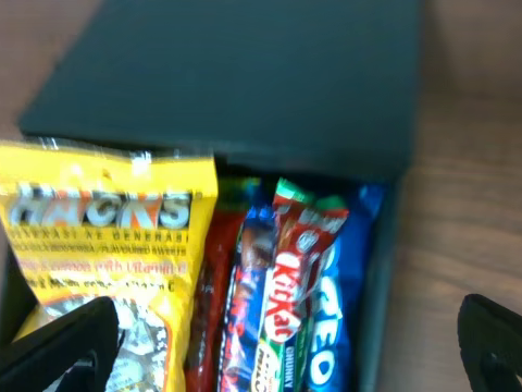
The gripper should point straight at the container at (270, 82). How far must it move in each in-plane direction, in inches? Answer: Shift 0.3 inches left and 1.9 inches up.
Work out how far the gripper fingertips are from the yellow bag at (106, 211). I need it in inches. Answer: It's 4.6 inches.
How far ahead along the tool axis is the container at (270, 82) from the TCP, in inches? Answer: About 4.4 inches.
